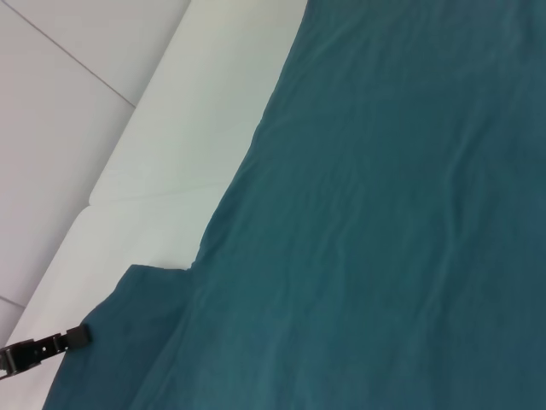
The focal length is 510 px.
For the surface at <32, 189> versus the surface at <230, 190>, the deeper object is the surface at <32, 189>.
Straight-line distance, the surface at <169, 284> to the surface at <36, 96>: 467 mm.
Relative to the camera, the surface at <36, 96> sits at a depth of 817 mm.
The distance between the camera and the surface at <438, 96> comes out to 425 mm.
